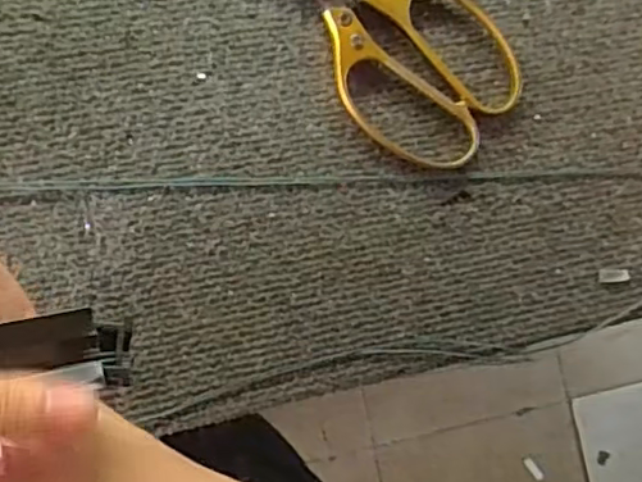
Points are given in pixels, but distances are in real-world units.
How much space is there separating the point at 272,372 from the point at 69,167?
0.441 feet

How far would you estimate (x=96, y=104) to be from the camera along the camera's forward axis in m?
0.33

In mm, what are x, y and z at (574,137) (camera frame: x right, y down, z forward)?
(127, -54, 406)

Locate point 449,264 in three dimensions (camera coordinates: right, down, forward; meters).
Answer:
(0.061, 0.011, 0.384)

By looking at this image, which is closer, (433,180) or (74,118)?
(74,118)

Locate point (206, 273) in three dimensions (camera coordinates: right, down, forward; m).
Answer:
(-0.055, 0.015, 0.347)

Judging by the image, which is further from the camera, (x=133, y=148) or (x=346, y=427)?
(x=346, y=427)

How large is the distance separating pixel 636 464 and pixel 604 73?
1.42 metres

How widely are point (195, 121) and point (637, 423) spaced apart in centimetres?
151.0

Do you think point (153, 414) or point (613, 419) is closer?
point (153, 414)

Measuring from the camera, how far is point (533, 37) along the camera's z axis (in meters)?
0.40

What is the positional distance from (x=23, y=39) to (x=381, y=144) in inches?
7.00

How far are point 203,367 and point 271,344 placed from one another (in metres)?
0.03

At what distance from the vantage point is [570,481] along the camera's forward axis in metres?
1.59

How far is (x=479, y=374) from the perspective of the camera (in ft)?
4.95

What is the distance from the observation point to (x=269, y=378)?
35.5cm

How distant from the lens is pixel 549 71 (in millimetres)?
403

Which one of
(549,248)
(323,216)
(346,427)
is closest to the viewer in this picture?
(323,216)

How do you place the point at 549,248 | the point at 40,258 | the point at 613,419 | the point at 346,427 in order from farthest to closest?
the point at 613,419
the point at 346,427
the point at 549,248
the point at 40,258

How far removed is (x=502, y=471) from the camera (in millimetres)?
1537

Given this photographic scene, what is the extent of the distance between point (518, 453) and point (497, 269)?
4.129 feet

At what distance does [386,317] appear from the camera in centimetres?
37.4

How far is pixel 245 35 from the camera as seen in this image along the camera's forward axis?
0.36 metres
